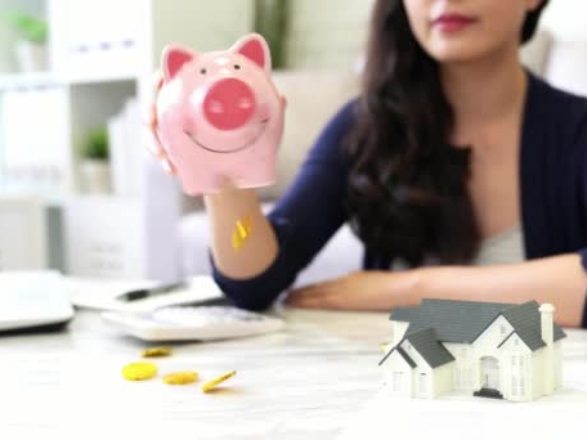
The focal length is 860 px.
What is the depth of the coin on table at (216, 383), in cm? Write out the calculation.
Endpoints: (201, 390), (236, 372)
True size ≈ 2.9 cm
Size in pixels = √((236 - 201)² + (390 - 372)²) = 39 px
Distance = focal length × true size / size in pixels = 860 × 2.9 / 39 = 63.9 cm
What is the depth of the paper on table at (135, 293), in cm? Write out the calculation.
Endpoints: (70, 295), (221, 292)
True size ≈ 18.1 cm
Size in pixels = √((221 - 70)² + (295 - 292)²) = 151 px
Distance = focal length × true size / size in pixels = 860 × 18.1 / 151 = 103.1 cm
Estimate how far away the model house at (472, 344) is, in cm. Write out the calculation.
Endpoints: (379, 361), (561, 366)
True size ≈ 12.3 cm
Size in pixels = √((561 - 379)² + (366 - 361)²) = 182 px
Distance = focal length × true size / size in pixels = 860 × 12.3 / 182 = 58.1 cm
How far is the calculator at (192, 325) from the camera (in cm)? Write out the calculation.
Endpoints: (110, 325), (284, 321)
True size ≈ 16.8 cm
Size in pixels = √((284 - 110)² + (325 - 321)²) = 174 px
Distance = focal length × true size / size in pixels = 860 × 16.8 / 174 = 83.0 cm
